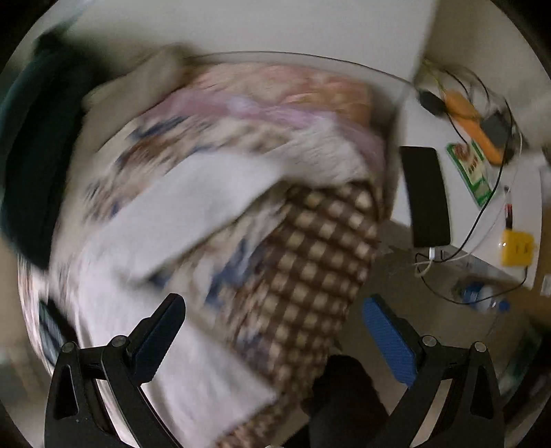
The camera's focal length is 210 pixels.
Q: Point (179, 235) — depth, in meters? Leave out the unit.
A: 0.303
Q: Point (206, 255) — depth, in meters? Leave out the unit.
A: 0.300
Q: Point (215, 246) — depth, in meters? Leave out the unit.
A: 0.299
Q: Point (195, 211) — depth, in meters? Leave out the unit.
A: 0.299
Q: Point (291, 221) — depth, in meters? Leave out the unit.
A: 0.287
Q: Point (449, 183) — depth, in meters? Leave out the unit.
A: 0.308
